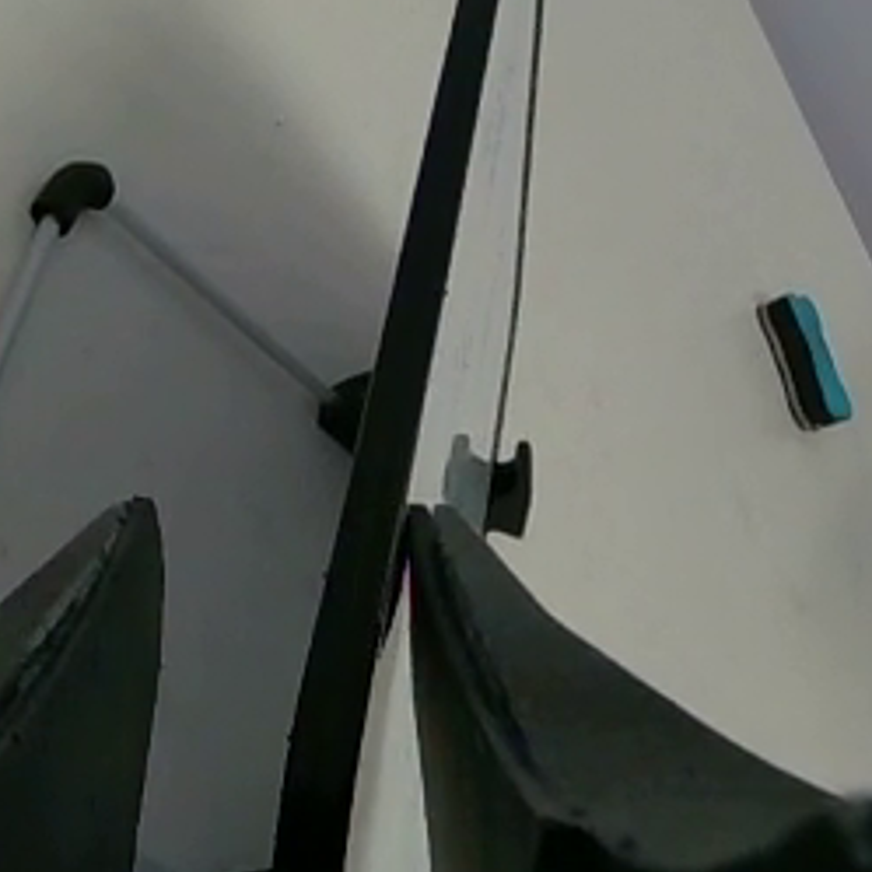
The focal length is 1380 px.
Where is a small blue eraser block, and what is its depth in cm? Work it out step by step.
Location: (817, 397)
Opposite edges: (783, 295), (828, 424)
Span in pixels = √((828 - 783)² + (424 - 295)²) = 137 px
Actual span ≈ 7.1 cm
Depth = focal length · actual span / span in pixels = 1380 · 7.1 / 137 = 71.5 cm
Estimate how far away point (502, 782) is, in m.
0.08
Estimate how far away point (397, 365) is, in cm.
14.4
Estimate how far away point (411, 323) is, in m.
0.15
